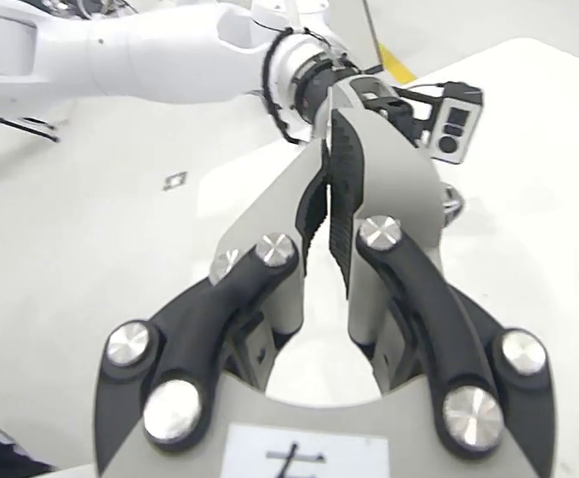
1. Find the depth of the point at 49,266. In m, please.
roughly 2.257 m
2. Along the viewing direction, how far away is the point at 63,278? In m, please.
roughly 2.129 m
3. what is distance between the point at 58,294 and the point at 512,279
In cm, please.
roughly 214.2 cm
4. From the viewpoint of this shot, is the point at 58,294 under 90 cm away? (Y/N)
N
